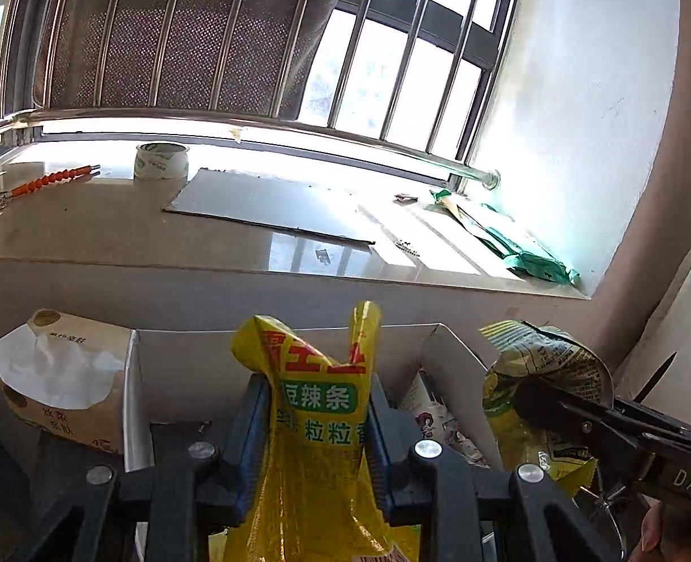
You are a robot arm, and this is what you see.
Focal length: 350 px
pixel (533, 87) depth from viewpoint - 71.9 centimetres.
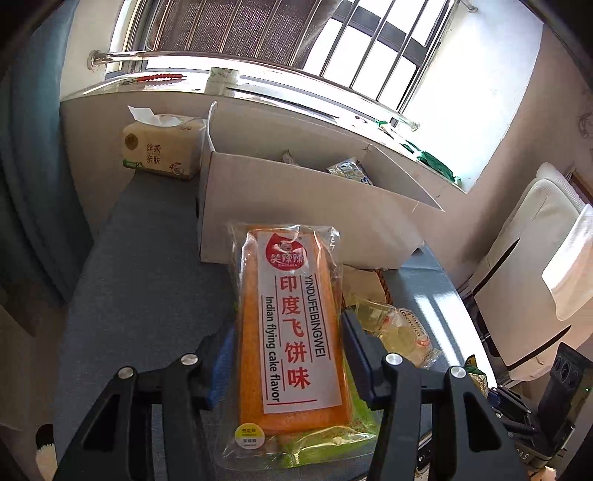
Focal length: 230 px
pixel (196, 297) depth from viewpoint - 19.2 centimetres.
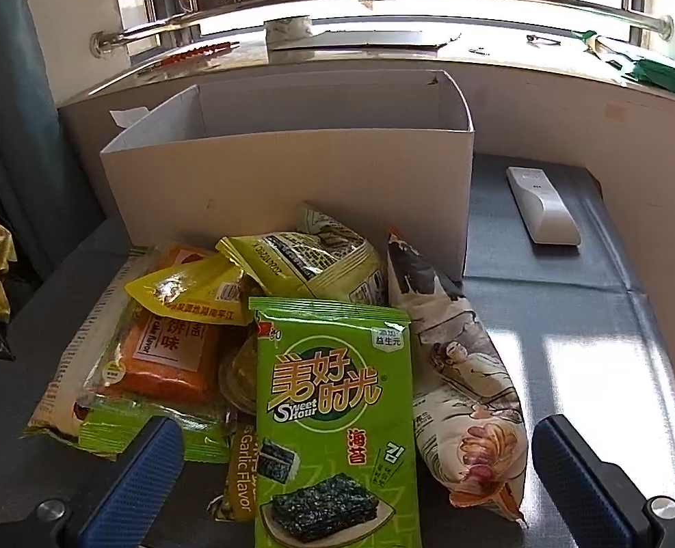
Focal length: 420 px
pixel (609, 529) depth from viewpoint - 5.9 centimetres.
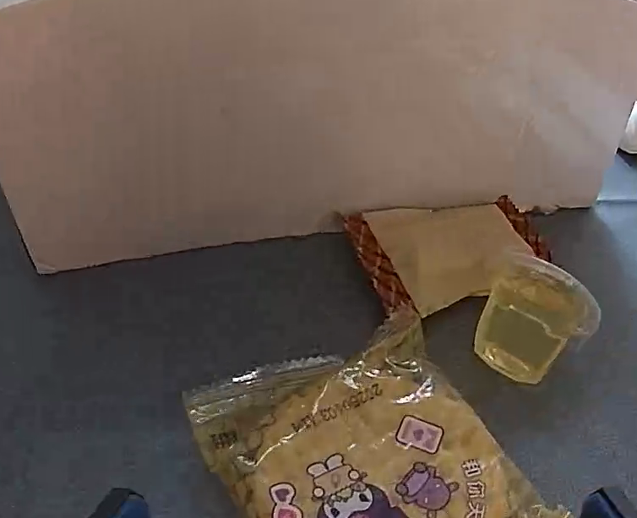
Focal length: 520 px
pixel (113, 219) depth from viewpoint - 20.1 centimetres.
